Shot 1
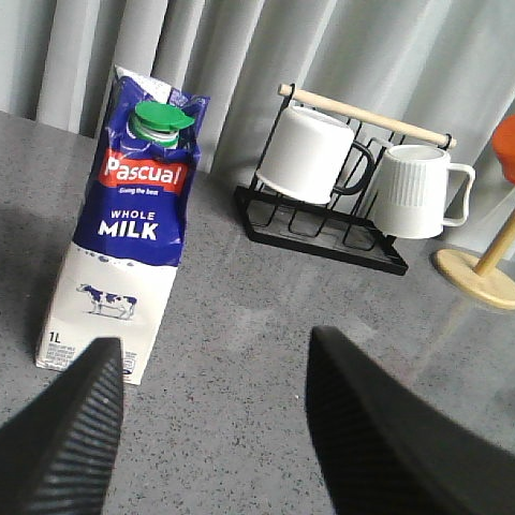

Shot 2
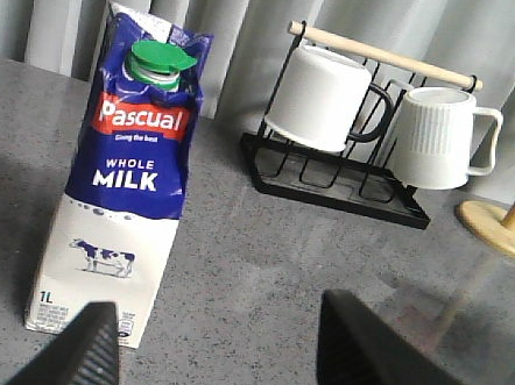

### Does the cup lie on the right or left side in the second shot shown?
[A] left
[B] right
B

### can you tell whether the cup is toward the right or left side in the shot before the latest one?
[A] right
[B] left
A

